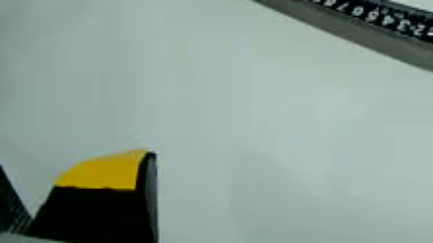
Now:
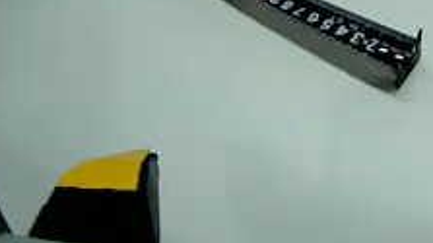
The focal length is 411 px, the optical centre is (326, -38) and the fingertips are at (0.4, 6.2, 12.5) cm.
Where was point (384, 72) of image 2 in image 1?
out of view
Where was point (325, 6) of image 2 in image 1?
[368, 0]
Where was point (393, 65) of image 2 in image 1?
out of view
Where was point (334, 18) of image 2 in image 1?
[379, 9]
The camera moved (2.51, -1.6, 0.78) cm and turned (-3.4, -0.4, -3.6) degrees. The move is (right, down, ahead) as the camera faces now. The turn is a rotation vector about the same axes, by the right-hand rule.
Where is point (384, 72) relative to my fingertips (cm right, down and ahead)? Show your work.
In image 1: out of view, so can't triangulate
Depth by eye ≈ 20.9 cm
Right of the camera ≈ 3.1 cm
Down from the camera ≈ 5.8 cm
Offset = (right, down, depth) - fingertips = (3.1, 5.8, 20.9) - (0.4, 6.2, 12.5) = (2.7, -0.4, 8.4) cm
Between the fingers? no
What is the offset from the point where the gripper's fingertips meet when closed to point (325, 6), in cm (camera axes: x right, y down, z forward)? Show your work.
In image 1: (368, 0)
Lens distortion: small
Corrected for the turn = (368, 0) rotated by (3.4, 0.4, 3.6) degrees = (369, -22)
Shift in x = 369 - 325 = 44 px
Pixels from centre = 369 - 326 = 43 px
Depth = (focal length × move right - pixels from centre × move ahead) / shift = (411 × 2.51 - 43 × 0.78) / 44 = (1031.61 - 33.54) / 44 = 998.07 / 44 = 22.7 cm
Right of the camera = (x - centre x) × depth / focal length = (325 - 326) × 22.7 / 411 = -0.1 cm
Down from the camera = (y - centre y) × depth / focal length = (6 - (-38)) × 22.7 / 411 = 2.4 cm
Offset = (right, down, depth) - fingertips = (-0.1, 2.4, 22.7) - (0.4, 6.2, 12.5) = (-0.5, -3.8, 10.2) cm
Between the fingers? no
